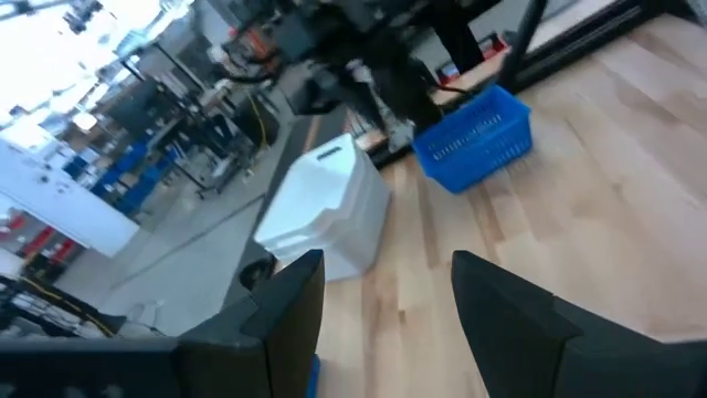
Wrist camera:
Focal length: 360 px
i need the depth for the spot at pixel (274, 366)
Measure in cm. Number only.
6.2

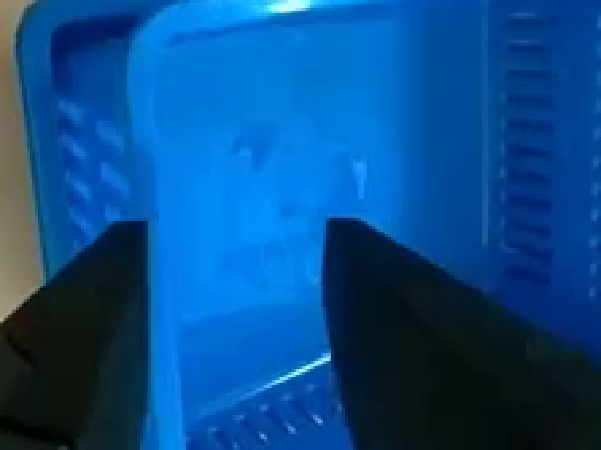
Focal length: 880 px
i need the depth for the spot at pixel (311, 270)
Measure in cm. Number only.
26.0

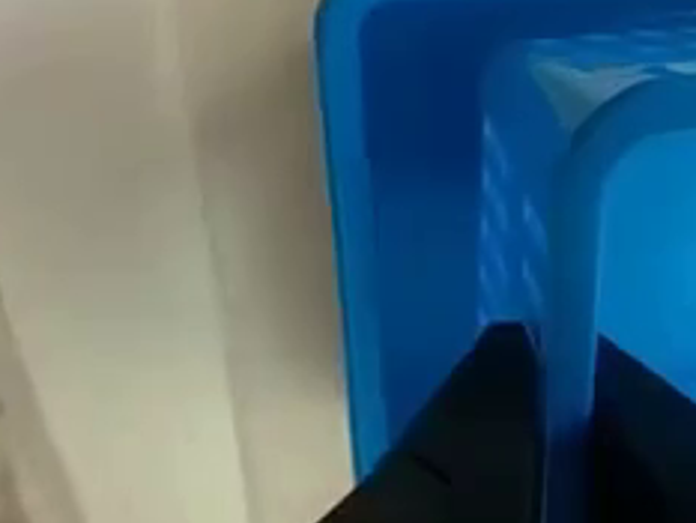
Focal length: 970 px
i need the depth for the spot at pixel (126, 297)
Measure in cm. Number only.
20.9

